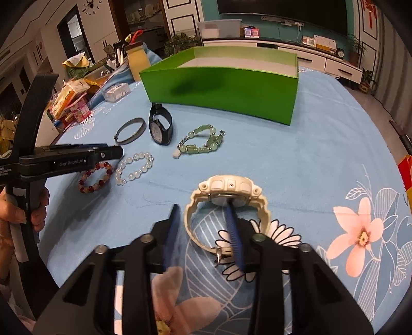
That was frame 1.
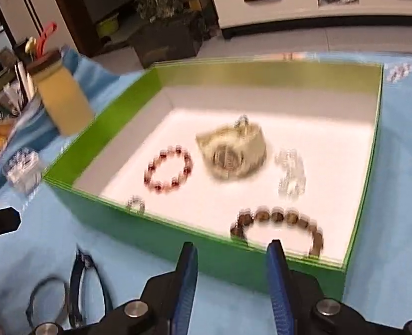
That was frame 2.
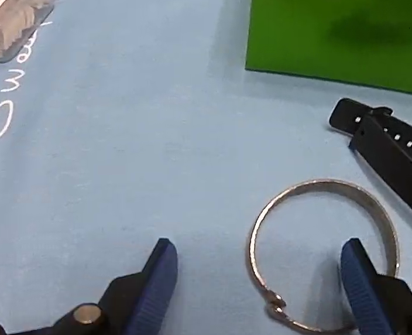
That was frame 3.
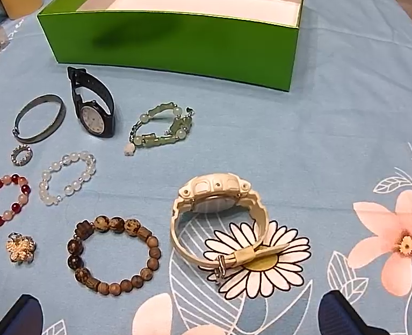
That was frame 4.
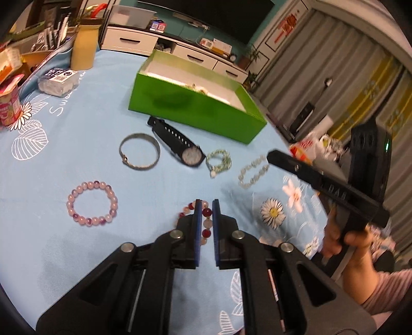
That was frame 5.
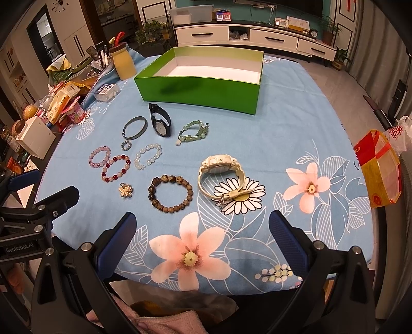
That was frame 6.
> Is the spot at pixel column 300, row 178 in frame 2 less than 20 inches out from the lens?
Yes
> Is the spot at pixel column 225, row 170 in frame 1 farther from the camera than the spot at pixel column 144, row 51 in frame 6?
No
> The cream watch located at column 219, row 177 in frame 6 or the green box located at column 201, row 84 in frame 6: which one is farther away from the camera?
green box
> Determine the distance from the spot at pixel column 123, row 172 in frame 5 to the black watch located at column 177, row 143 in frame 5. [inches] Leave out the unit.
3.4
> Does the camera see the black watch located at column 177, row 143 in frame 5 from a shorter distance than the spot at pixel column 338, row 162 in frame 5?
Yes
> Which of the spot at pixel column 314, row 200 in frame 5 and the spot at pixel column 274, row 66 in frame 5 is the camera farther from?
spot at pixel column 274, row 66 in frame 5
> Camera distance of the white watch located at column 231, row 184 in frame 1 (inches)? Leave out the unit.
4.3
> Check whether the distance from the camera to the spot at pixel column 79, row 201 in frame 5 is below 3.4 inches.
No
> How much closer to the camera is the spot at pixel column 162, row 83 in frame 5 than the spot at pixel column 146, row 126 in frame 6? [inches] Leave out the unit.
3.3
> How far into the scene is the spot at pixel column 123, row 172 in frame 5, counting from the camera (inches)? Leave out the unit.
6.9
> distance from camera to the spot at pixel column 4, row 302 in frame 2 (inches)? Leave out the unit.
10.3
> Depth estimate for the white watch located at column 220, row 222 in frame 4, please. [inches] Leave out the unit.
9.3
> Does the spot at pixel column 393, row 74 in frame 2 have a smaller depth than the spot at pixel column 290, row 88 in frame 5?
Yes
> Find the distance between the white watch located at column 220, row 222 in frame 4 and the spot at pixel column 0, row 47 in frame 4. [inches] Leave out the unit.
16.8
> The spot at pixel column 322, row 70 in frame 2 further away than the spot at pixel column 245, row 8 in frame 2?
No
